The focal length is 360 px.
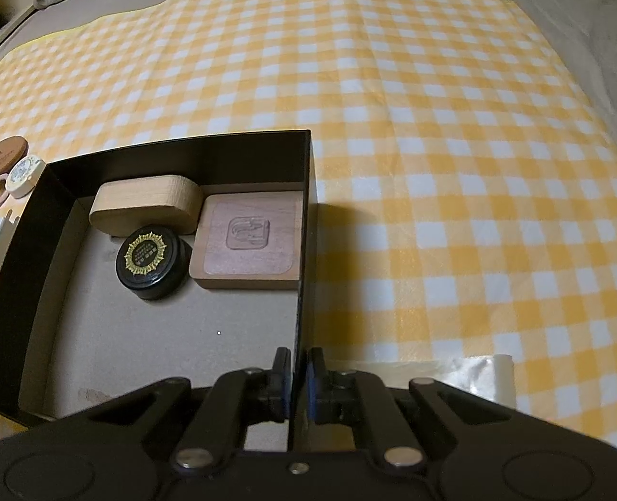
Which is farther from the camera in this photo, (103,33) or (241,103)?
(103,33)

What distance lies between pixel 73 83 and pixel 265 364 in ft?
1.566

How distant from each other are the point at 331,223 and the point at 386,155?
0.240ft

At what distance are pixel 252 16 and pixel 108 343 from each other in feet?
1.379

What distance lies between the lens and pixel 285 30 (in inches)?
14.24

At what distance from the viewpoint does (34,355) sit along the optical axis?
187mm

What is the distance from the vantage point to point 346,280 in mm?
214

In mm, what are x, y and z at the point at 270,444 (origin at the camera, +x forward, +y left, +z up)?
(164, 19, -100)

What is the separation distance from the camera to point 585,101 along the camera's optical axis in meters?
0.278

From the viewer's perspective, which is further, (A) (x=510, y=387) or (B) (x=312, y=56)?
(B) (x=312, y=56)

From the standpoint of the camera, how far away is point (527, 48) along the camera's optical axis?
32.9 centimetres

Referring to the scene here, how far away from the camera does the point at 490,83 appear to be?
11.64 inches

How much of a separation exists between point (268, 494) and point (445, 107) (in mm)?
313

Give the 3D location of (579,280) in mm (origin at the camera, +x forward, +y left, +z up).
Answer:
(195, -190, -18)

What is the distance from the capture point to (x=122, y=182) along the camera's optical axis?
0.724 ft

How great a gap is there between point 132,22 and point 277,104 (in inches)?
15.71

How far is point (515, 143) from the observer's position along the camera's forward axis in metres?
0.255

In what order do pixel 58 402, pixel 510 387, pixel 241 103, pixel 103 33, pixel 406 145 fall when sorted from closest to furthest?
pixel 510 387
pixel 58 402
pixel 406 145
pixel 241 103
pixel 103 33

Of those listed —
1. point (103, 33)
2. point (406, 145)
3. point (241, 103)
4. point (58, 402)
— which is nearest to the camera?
point (58, 402)

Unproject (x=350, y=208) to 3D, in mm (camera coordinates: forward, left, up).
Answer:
(238, -28, 28)

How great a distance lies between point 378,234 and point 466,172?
9.0 cm

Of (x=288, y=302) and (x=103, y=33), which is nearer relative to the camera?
(x=288, y=302)

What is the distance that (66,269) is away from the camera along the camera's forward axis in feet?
0.752
